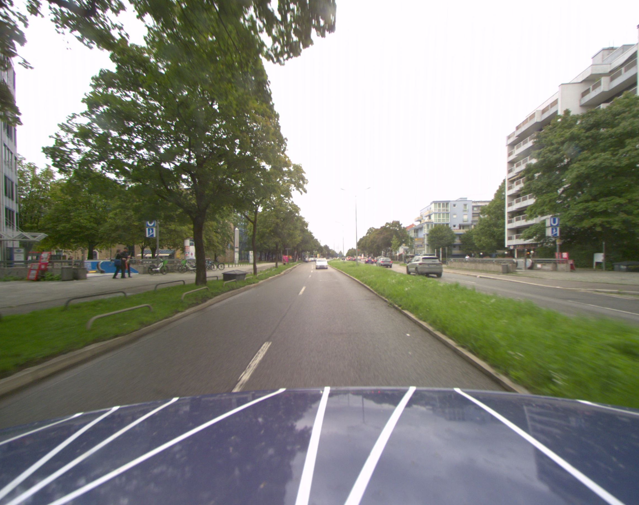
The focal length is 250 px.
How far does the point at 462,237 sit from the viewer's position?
63314 mm

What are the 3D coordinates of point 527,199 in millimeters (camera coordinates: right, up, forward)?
(30751, 7799, 36453)

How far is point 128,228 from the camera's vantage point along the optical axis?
3318cm

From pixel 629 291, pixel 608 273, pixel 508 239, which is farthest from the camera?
pixel 508 239

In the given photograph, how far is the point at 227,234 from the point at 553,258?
55575mm

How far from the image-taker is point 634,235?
714 inches

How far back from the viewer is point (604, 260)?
19452mm

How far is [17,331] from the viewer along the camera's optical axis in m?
5.47

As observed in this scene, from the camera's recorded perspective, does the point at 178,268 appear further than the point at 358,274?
Yes

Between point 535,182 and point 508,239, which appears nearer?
point 535,182

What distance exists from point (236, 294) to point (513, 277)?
1738cm

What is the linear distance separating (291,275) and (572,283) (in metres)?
20.0

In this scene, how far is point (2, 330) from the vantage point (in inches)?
216

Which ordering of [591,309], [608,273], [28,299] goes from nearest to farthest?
[591,309]
[28,299]
[608,273]

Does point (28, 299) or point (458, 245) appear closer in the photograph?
point (28, 299)

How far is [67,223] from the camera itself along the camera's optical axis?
108ft

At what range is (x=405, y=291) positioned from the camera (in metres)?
7.91

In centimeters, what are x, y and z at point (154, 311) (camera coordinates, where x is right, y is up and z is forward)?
(-502, -181, 785)

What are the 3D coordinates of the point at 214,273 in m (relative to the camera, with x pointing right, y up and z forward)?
(-9.47, -1.91, 23.31)

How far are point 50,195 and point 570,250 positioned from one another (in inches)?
2361

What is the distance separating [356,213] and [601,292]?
971 inches

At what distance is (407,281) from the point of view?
37.2ft

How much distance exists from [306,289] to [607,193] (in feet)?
89.3
